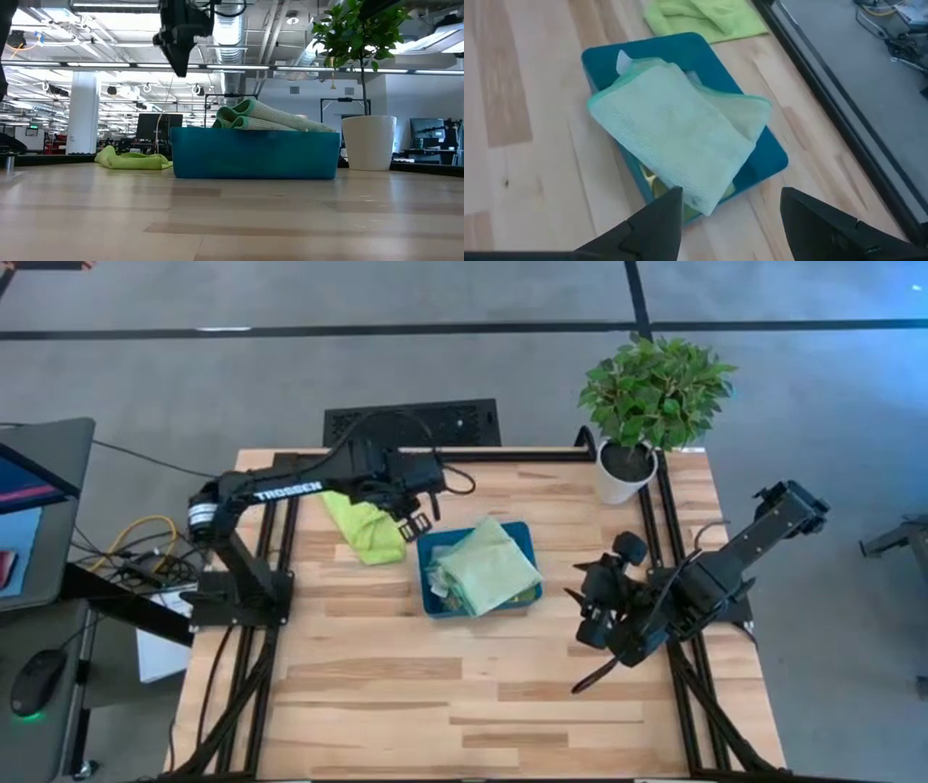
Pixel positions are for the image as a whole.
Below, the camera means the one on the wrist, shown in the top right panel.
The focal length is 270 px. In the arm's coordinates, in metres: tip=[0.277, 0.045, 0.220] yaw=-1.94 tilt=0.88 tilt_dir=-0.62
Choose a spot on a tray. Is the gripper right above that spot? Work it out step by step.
Tray: pixel (767, 161)
Spot straight below the gripper: (656, 258)
Gap right in the image: about 0.138 m
Gap up in the image: about 0.131 m
Image right, in the arm's axes = (cos(yaw), sin(yaw)) = (cos(-1.94), sin(-1.94)) = (-0.361, -0.933)
Image up, in the arm's axes = (-sin(yaw), cos(yaw)) = (0.933, -0.361)
Move = gap right * image right + gap up * image up = 0.138 * (-0.361, -0.933) + 0.131 * (0.933, -0.361) = (0.072, -0.176) m
Goal = tip + move = (0.277, 0.045) + (0.072, -0.176) = (0.349, -0.131) m
Distance to move = sqrt(0.072^2 + (-0.176)^2) = 0.190 m
Lined up (within 0.02 m)? 0.190 >= 0.02, so no
